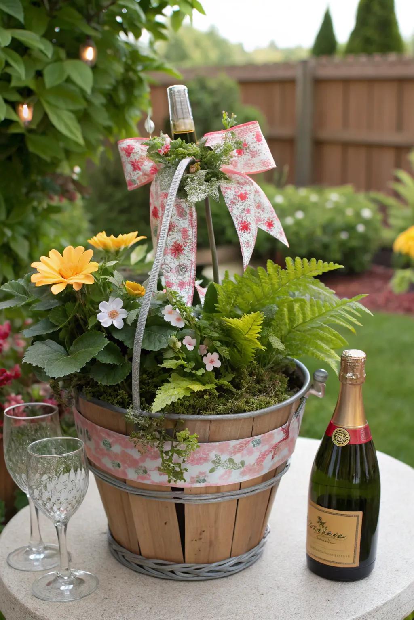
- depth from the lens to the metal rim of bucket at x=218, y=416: 4 ft
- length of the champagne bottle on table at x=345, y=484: 1 ft
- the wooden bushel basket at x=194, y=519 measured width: 1 ft
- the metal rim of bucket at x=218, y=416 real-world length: 1 ft
